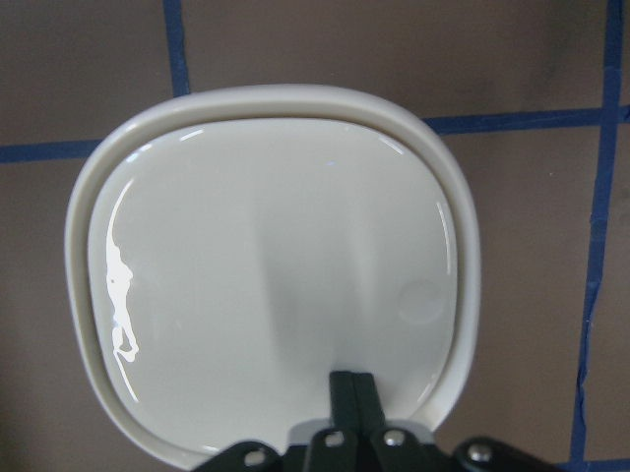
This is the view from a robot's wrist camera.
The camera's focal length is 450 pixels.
true distance the point at (x=355, y=84) to the point at (x=435, y=217) (cm) = 13
true distance the point at (x=40, y=131) to the point at (x=79, y=170) (cm) = 3
true distance the point at (x=266, y=96) to the point at (x=404, y=361) (cm) = 10
deeper object, the point at (x=435, y=217) vs the point at (x=355, y=84) = point at (x=355, y=84)
distance camera to the point at (x=79, y=170) (cm) = 26
distance from camera to the point at (x=40, y=131) (cm) = 26
